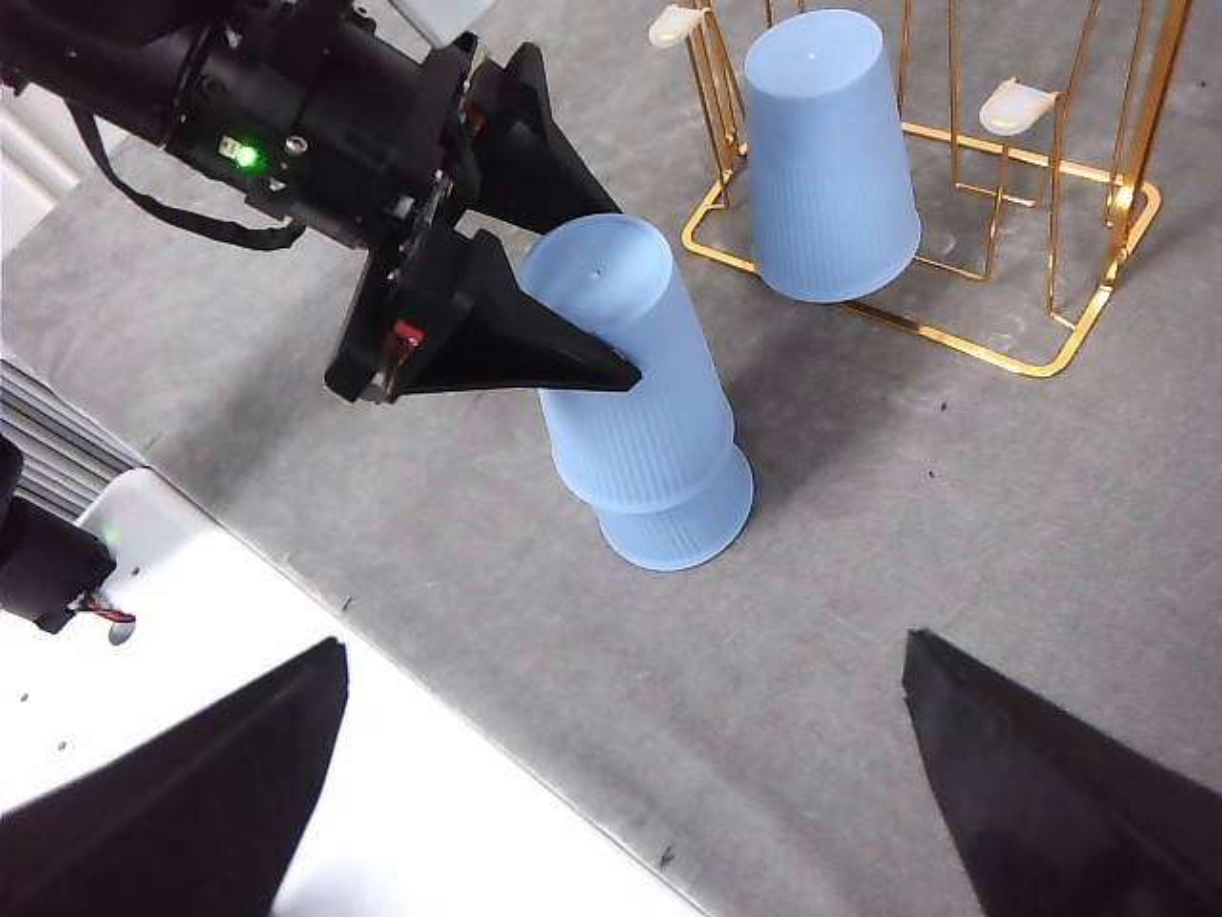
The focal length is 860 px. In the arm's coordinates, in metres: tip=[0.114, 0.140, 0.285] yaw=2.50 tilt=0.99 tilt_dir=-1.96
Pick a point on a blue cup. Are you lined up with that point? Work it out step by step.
Blue cup: pixel (646, 453)
Going straight down, the gripper lands at: (870, 887)
Error right in the picture ≈ -0.053 m
Error up in the picture ≈ 0.144 m
Picture right, in the arm's axes = (cos(yaw), sin(yaw)) = (cos(2.50), sin(2.50)) = (-0.801, 0.598)
Picture up, in the arm's axes = (-sin(yaw), cos(yaw)) = (-0.598, -0.801)
Move = error right × picture right + error up × picture up = -0.053 × (-0.801, 0.598) + 0.144 × (-0.598, -0.801) = (-0.044, -0.147) m
New position = tip + move = (0.114, 0.140) + (-0.044, -0.147) = (0.070, -0.007) m
Distance to move = √((-0.044)² + (-0.147)²) = 0.153 m
Lined up (within 0.02 m)? 0.153 ≥ 0.02, so no
